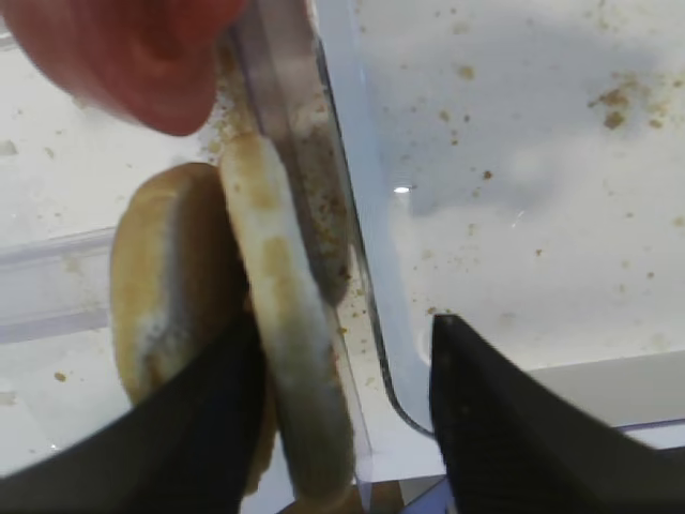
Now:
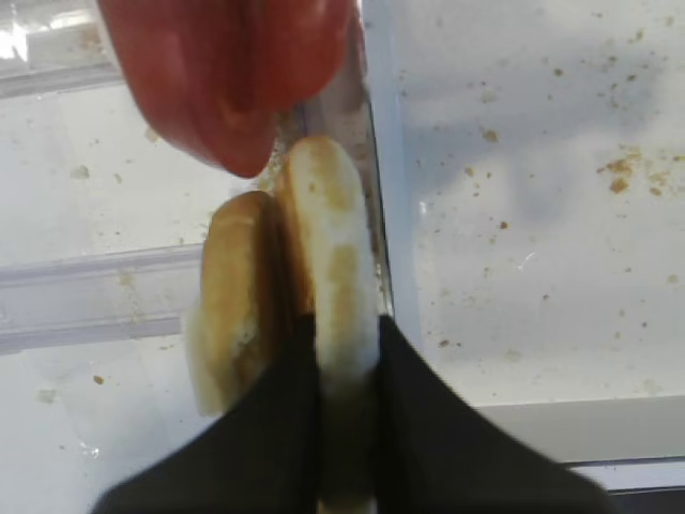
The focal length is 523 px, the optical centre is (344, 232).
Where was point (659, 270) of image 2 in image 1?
[663, 213]
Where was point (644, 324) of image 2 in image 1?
[651, 275]
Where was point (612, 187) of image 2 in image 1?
[607, 123]
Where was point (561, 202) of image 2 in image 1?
[550, 144]
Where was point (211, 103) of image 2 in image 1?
[112, 41]
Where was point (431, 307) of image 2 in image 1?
[413, 273]
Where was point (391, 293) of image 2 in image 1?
[365, 262]
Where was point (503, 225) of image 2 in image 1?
[487, 175]
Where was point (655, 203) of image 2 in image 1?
[656, 137]
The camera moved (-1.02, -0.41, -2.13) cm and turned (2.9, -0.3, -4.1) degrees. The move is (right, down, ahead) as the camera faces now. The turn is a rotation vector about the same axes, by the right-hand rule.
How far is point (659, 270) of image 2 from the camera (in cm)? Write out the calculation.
In image 1: (663, 213)
Lens distortion: small
With the camera's turn undone = (663, 213) rotated by (-2.9, 0.3, 4.1) degrees = (667, 262)
Shift in x = 667 - 659 = 8 px, too small to triangulate
Depth by eye: about 19.4 cm
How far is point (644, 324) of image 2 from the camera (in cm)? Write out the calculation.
In image 1: (651, 275)
Lens distortion: small
With the camera's turn undone = (651, 275) rotated by (-2.9, 0.3, 4.1) degrees = (652, 324)
Shift in x = 652 - 644 = 8 px, too small to triangulate
Depth by eye: about 20.2 cm
